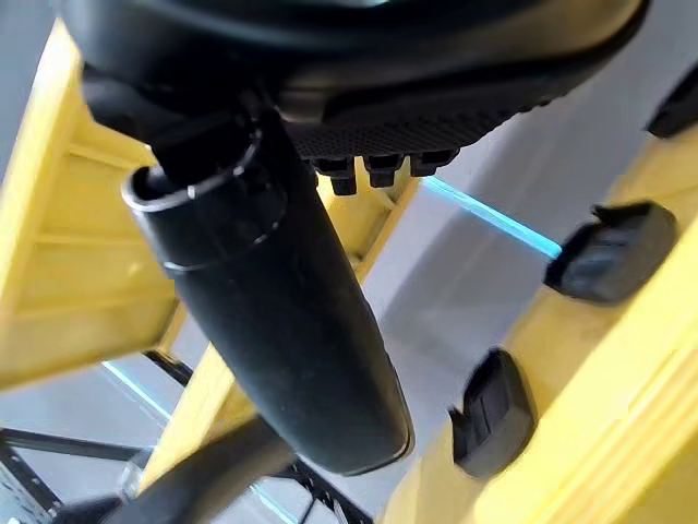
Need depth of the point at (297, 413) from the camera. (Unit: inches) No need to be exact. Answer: 3
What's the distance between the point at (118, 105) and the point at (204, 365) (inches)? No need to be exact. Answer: 16
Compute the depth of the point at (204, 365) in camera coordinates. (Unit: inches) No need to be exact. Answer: 16
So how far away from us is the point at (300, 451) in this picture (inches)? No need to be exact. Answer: 3
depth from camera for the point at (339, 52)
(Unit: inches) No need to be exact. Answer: 2
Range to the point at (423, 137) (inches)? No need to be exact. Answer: 3
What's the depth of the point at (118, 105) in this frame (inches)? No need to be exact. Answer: 2
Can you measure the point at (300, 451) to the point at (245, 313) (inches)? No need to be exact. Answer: 2
